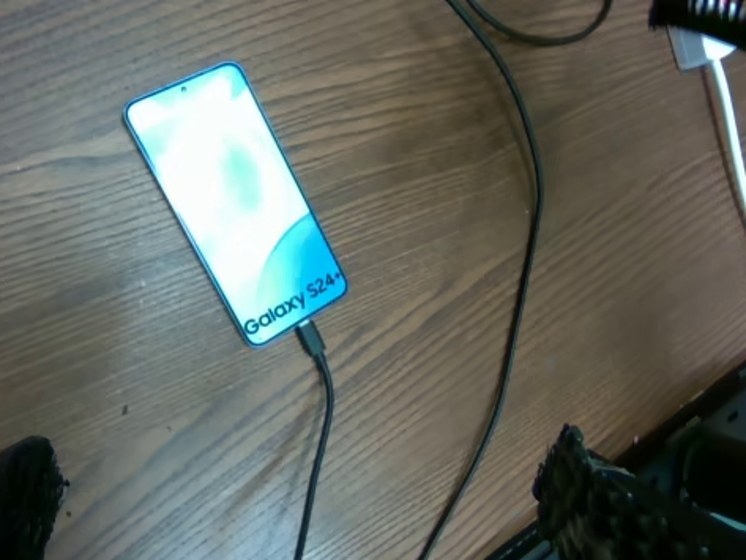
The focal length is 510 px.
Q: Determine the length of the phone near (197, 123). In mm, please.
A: It comes to about 155 millimetres.
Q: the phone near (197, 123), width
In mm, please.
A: I'd put it at 72 millimetres.
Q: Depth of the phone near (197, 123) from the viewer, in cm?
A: 29.4 centimetres or so.
